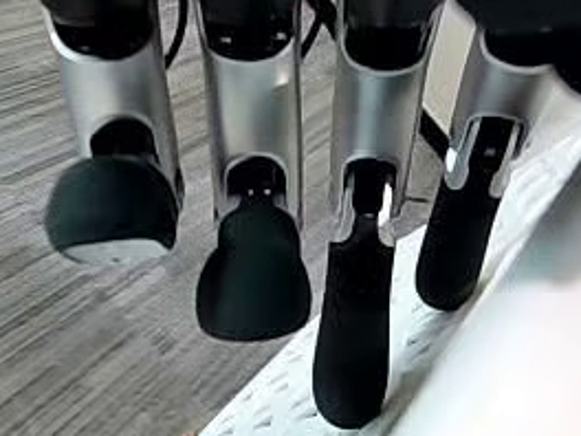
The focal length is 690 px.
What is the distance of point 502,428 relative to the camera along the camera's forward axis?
7.5cm

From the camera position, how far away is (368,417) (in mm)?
134

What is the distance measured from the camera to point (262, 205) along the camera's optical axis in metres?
0.136

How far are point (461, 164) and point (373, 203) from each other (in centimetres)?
1.8

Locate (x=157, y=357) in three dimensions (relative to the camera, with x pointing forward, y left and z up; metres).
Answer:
(0.791, 0.154, -0.164)

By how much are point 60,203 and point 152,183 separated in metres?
0.014

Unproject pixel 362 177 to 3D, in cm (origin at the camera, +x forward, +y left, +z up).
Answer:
(13.6, -1.4, 0.8)

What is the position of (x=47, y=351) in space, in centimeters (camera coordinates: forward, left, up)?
(72.1, 25.4, -14.2)

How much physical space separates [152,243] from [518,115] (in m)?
0.067

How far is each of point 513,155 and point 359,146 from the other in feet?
0.095

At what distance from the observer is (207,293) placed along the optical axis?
0.136m

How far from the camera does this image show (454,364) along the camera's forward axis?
0.095 m

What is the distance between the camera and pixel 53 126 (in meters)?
0.891

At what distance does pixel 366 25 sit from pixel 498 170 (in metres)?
0.040

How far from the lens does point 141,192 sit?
0.362 feet

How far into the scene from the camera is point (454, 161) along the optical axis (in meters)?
0.131

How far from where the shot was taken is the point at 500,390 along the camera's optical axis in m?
0.081
